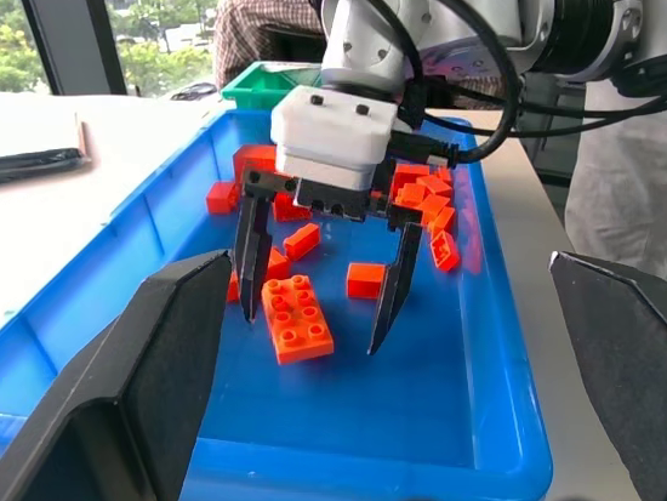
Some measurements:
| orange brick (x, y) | [294, 320] |
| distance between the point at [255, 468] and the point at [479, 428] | 0.114 metres |
